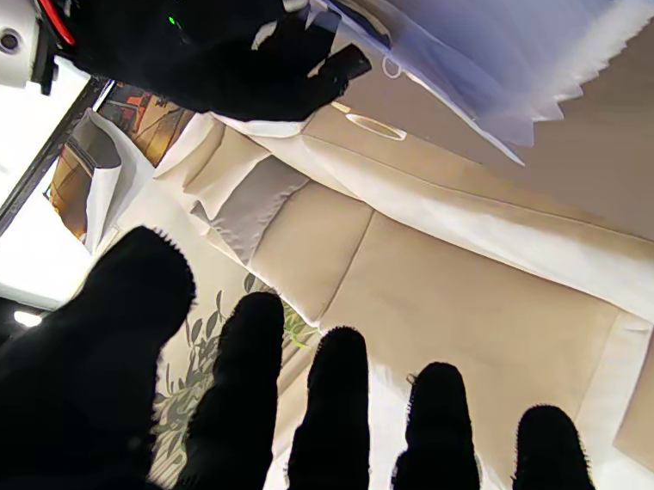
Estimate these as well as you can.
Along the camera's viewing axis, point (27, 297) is 3.54 m out.
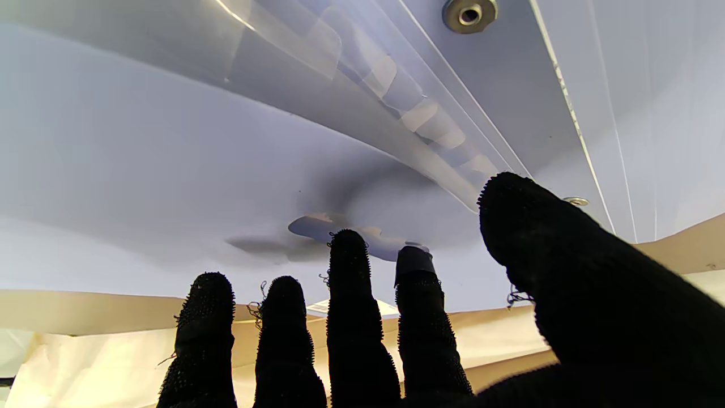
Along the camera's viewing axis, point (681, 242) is 0.30 m out.
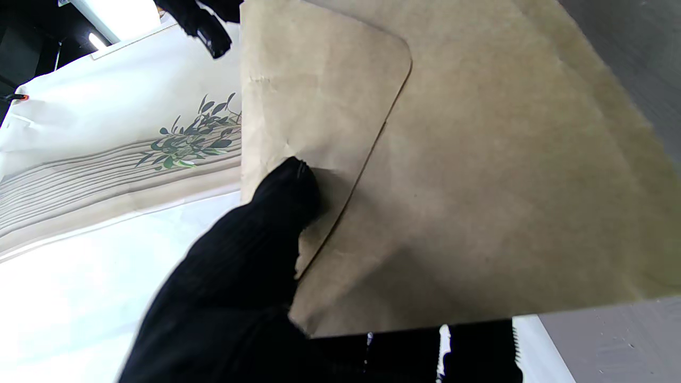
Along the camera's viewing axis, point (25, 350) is 0.49 m out.
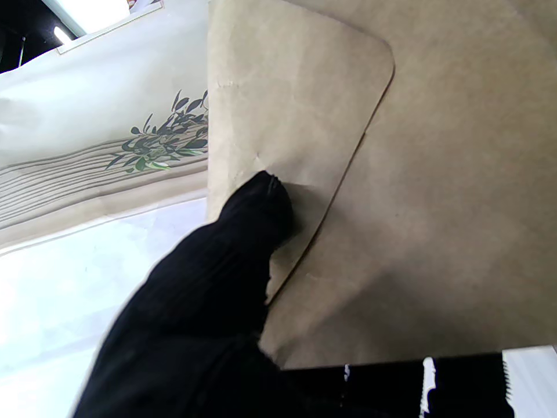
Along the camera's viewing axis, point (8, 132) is 1.02 m out.
